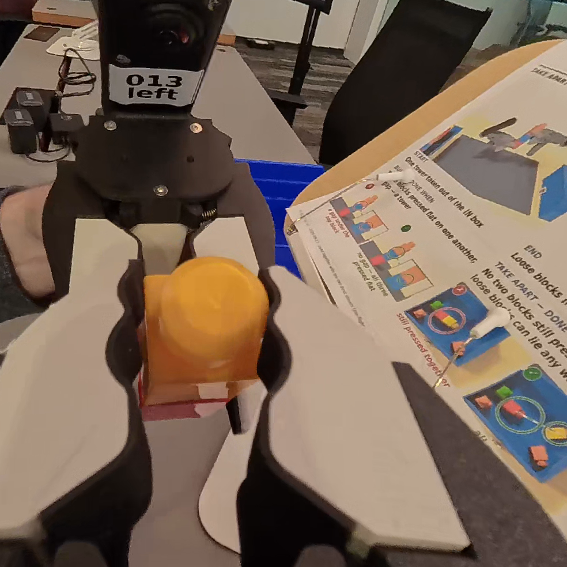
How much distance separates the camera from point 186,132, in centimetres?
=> 22.0 centimetres.
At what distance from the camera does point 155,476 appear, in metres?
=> 0.363 metres.
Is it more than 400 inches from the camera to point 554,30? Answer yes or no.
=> No.
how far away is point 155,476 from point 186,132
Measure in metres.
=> 0.279 metres.
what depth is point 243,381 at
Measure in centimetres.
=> 12.4 centimetres.
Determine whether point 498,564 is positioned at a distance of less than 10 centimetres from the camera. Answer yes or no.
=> Yes.
